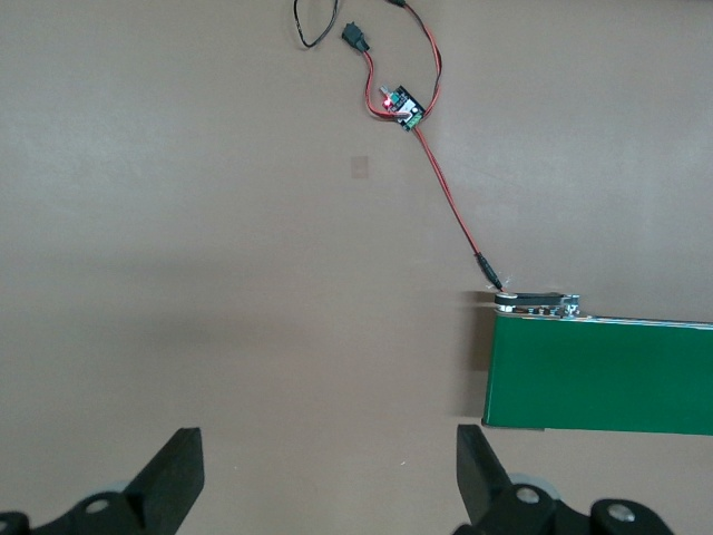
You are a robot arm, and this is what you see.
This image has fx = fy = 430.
* **pixel (558, 443) vs pixel (515, 311) closest:** pixel (515, 311)
* **pixel (523, 293) range from camera (cm):** 60.9
* **pixel (68, 193) distance from lens (cm):** 57.3
* **camera-to-pixel (422, 143) distance (cm):** 57.5
